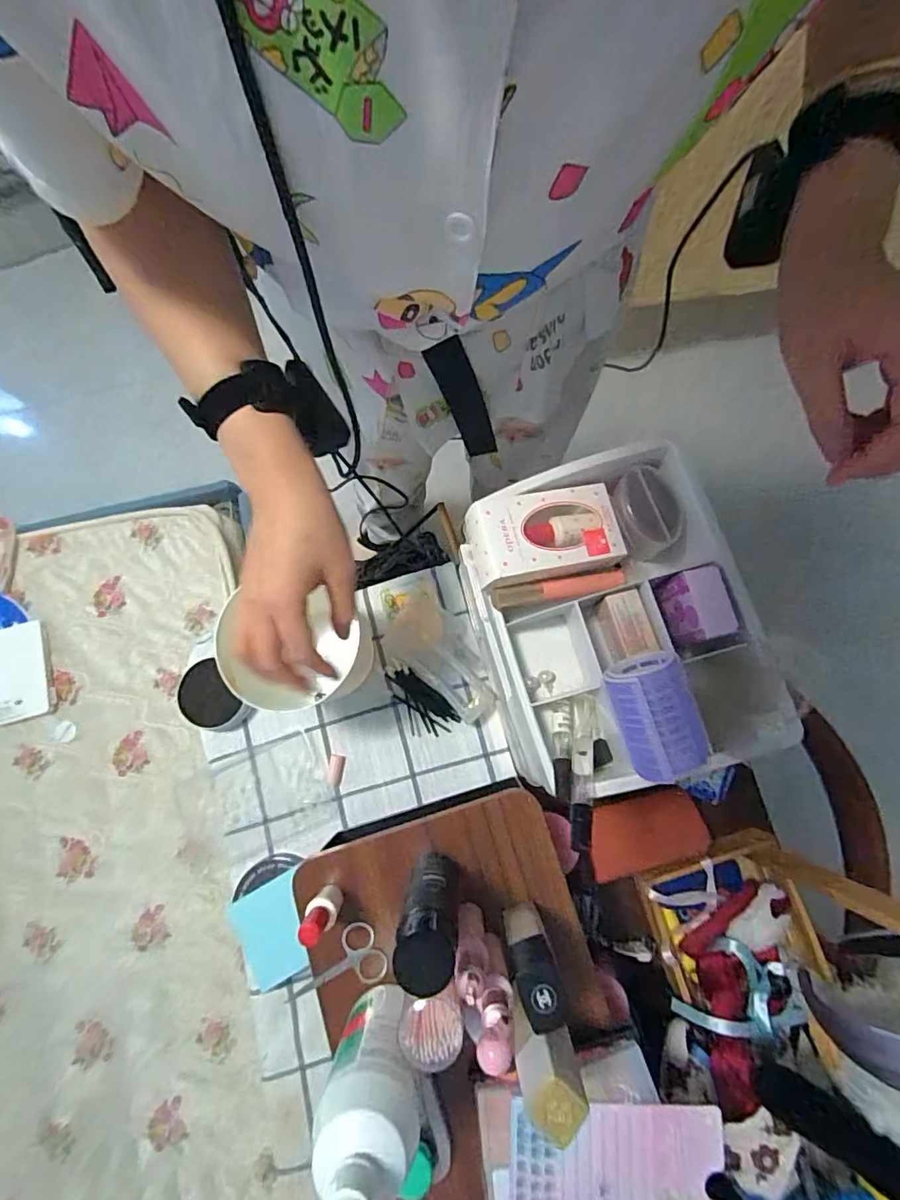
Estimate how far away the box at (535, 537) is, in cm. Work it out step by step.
Edge pixels: (467, 548), (616, 516)
True size ~ 11.4 cm
Size in the image = sqrt((616 - 467)**2 + (548 - 516)**2) = 152 px
Focal length ~ 520 px
Depth = focal length * true size / size in the image = 520 * 11.4 / 152 = 39.0 cm
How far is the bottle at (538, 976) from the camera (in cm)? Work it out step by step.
Edge pixels: (518, 903), (550, 1033)
True size ~ 9.7 cm
Size in the image = sqrt((550 - 518)**2 + (1033 - 903)**2) = 134 px
Depth = focal length * true size / size in the image = 520 * 9.7 / 134 = 37.6 cm
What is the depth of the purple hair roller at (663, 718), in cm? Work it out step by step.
Edge pixels: (633, 657), (680, 781)
True size ~ 8.4 cm
Size in the image = sqrt((680 - 633)**2 + (781 - 657)**2) = 133 px
Depth = focal length * true size / size in the image = 520 * 8.4 / 133 = 32.8 cm
